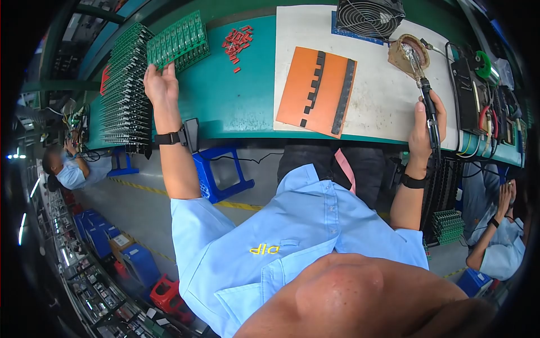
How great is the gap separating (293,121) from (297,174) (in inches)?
8.79

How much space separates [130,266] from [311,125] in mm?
2505

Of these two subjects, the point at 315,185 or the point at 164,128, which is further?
the point at 315,185

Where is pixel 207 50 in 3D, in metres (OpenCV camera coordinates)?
(-0.168, -0.291, 0.338)

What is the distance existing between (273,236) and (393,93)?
0.369 m

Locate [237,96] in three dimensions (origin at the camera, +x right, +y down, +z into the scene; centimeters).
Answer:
(-8.3, -15.4, 35.3)

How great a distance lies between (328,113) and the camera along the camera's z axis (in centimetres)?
31.3

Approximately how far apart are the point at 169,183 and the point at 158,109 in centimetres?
16.4

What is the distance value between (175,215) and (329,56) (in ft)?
1.473

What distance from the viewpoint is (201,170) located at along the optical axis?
76.8 centimetres

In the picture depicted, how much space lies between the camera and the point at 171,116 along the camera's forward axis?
304 mm

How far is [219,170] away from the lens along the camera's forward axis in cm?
131.9

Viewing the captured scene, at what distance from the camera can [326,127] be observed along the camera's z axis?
0.317 m

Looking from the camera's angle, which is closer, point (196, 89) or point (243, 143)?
point (196, 89)

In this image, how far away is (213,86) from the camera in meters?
0.362

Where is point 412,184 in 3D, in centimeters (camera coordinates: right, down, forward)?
(29.9, 3.8, 28.9)

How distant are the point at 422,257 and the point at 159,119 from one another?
2.014 ft

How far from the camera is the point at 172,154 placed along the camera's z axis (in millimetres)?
321

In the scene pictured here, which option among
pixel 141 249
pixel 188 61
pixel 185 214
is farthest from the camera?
pixel 141 249

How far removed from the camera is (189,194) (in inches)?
14.03

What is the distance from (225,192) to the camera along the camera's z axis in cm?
84.9

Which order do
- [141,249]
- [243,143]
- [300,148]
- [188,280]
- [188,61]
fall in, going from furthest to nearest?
[141,249]
[243,143]
[300,148]
[188,61]
[188,280]

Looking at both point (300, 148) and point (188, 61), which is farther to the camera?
point (300, 148)
